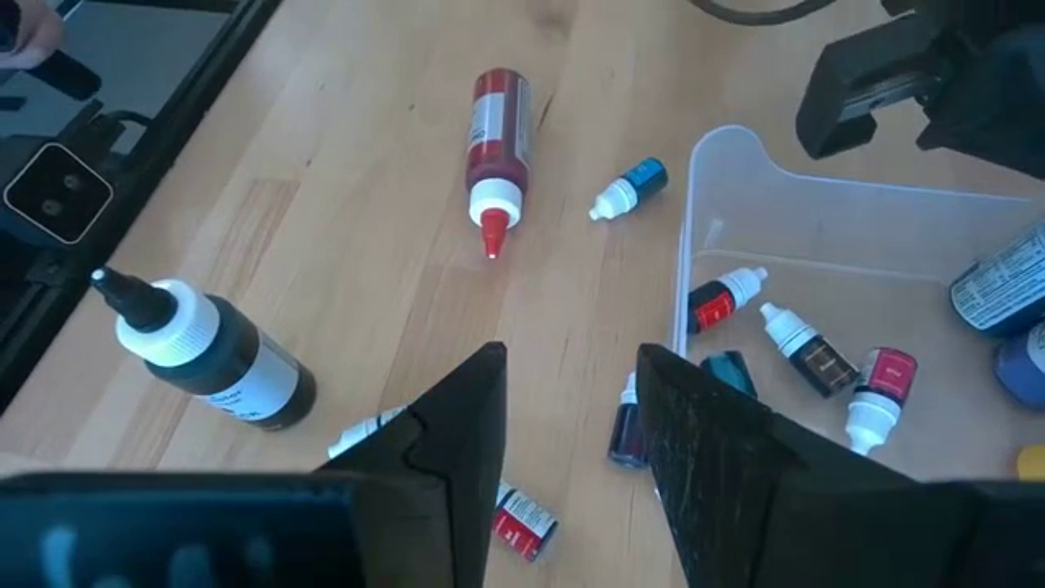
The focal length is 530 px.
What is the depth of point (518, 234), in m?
0.296
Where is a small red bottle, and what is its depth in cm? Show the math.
Pixel: (498, 138)
Opposite edges: (468, 162), (528, 164)
Apparent size = √((528 − 468)² + (164 − 162)²) = 60 px
Actual size ≈ 3.3 cm
Distance = focal length × actual size / apparent size = 530 × 3.3 / 60 = 29.1 cm
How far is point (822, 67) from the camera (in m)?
0.204
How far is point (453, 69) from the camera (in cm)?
36.8
